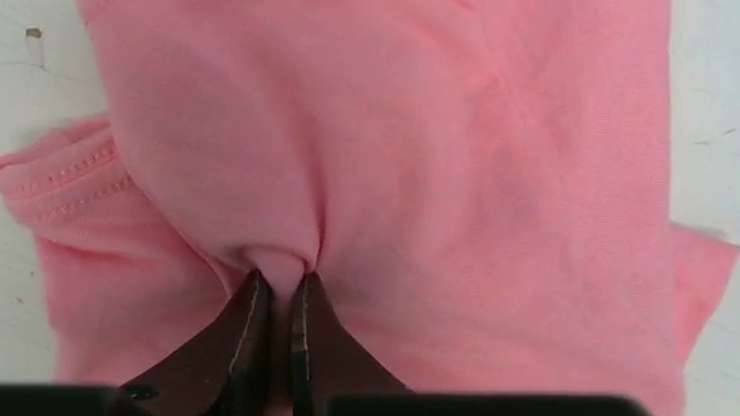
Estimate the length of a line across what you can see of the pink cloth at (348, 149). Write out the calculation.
True span ≈ 15.8 cm
Endpoints: (27, 149), (667, 149)
Span in pixels = 667 - 27 = 640 px
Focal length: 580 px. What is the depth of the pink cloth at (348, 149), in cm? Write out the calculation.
Distance from the camera = focal length × true span / span in pixels = 580 × 15.8 / 640 = 14.3 cm
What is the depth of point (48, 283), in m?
0.14
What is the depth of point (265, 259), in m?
0.14
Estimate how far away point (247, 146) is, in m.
0.14
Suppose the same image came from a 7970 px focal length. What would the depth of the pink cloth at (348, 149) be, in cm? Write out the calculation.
Distance from the camera = focal length × true span / span in pixels = 7970 × 15.8 / 640 = 196.8 cm
